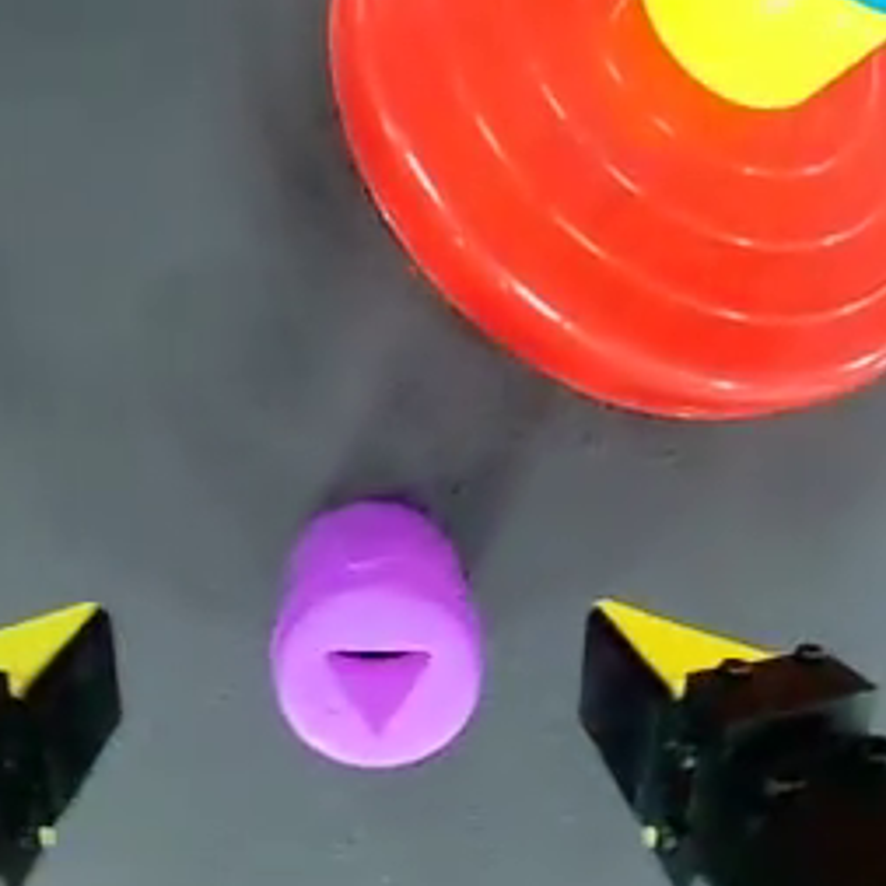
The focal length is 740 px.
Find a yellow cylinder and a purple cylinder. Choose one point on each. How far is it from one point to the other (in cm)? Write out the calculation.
Yellow cylinder: pixel (747, 19), depth ~ 10.5 cm
Purple cylinder: pixel (372, 649), depth ~ 9.6 cm
Gap across the image ~ 11.6 cm
Depth gap = 10.5 - 9.6 = 0.9 cm
Distance = sqrt(gap across the image**2 + depth gap**2) = sqrt(11.6**2 + 0.9**2) = 11.6 cm
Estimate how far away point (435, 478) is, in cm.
15.1
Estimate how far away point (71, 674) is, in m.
0.085
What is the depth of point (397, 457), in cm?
15.1
